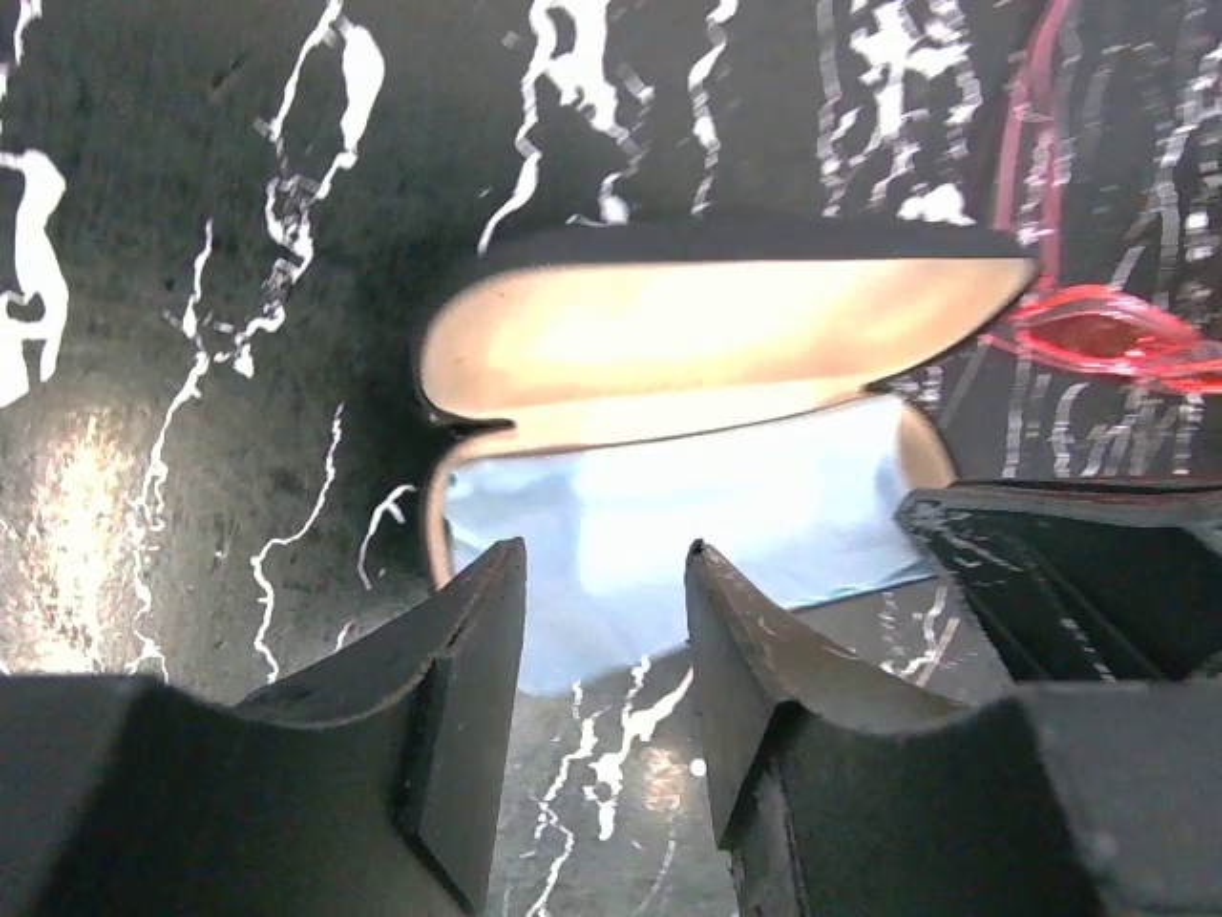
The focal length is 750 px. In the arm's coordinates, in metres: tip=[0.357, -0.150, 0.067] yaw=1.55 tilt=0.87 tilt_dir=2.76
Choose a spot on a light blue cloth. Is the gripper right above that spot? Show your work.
Light blue cloth: pixel (795, 497)
Going straight down, the gripper lands at: (534, 528)
Error right in the picture ≈ 0.077 m
Error up in the picture ≈ 0.007 m
Picture right, in the arm's axes = (cos(yaw), sin(yaw)) = (cos(1.55), sin(1.55)) = (0.021, 1.000)
Picture up, in the arm's axes = (-sin(yaw), cos(yaw)) = (-1.000, 0.021)
Move = error right × picture right + error up × picture up = 0.077 × (0.021, 1.000) + 0.007 × (-1.000, 0.021) = (-0.005, 0.077) m
Goal = tip + move = (0.357, -0.150) + (-0.005, 0.077) = (0.352, -0.073) m
Distance to move = √((-0.005)² + 0.077²) = 0.077 m
Lined up (within 0.02 m)? 0.077 ≥ 0.02, so no
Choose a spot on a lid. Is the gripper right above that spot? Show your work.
Lid: pixel (631, 333)
Going straight down, the gripper lands at: (534, 528)
Error right in the picture ≈ 0.020 m
Error up in the picture ≈ 0.049 m
Picture right, in the arm's axes = (cos(yaw), sin(yaw)) = (cos(1.55), sin(1.55)) = (0.021, 1.000)
Picture up, in the arm's axes = (-sin(yaw), cos(yaw)) = (-1.000, 0.021)
Move = error right × picture right + error up × picture up = 0.020 × (0.021, 1.000) + 0.049 × (-1.000, 0.021) = (-0.049, 0.021) m
Goal = tip + move = (0.357, -0.150) + (-0.049, 0.021) = (0.308, -0.129) m
Distance to move = √((-0.049)² + 0.021²) = 0.053 m
Lined up (within 0.02 m)? 0.053 ≥ 0.02, so no
